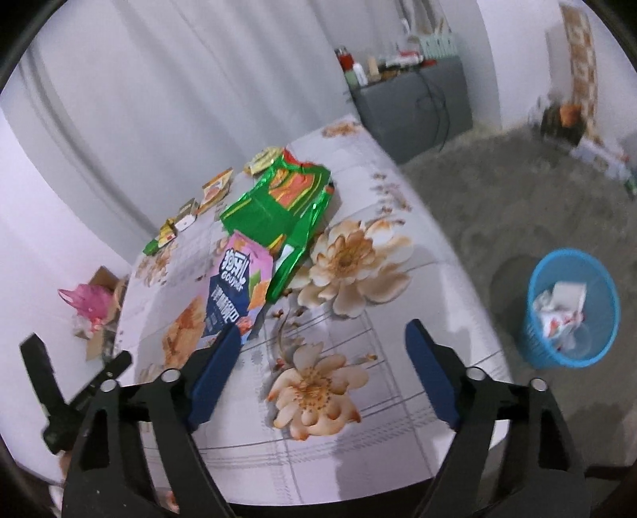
Q1. From where this photo was taken, how far away is the spot at (196, 169)?
[A] 982 mm
[B] 489 mm
[C] 345 mm
[D] 693 mm
A1. [A]

Q2. From this vantage point, how far off is the spot at (503, 139)?
[A] 862 mm
[B] 500 mm
A2. [A]

Q3. Give me the depth of the spot at (479, 176).
[A] 561 mm
[B] 814 mm
A3. [B]

Q4. How far is the spot at (274, 268) from me, looking through this camera?
[A] 257 mm
[B] 174 mm
[C] 379 mm
A4. [A]

Q5. Is the spot at (383, 351) less than 90 mm out from the lens?
[A] Yes
[B] No
A5. [B]

Q6. how far away is the spot at (492, 410) from the camera in this shot
[A] 25 mm
[B] 51 mm
A6. [B]

Q7. Please compute the straight-line distance between the spot at (503, 139) and the spot at (196, 169).
[A] 796 mm
[B] 1510 mm
A7. [B]

Q8. Camera distance of the spot at (296, 272)?
[A] 93 mm
[B] 263 mm
[C] 132 mm
[D] 186 mm
A8. [B]

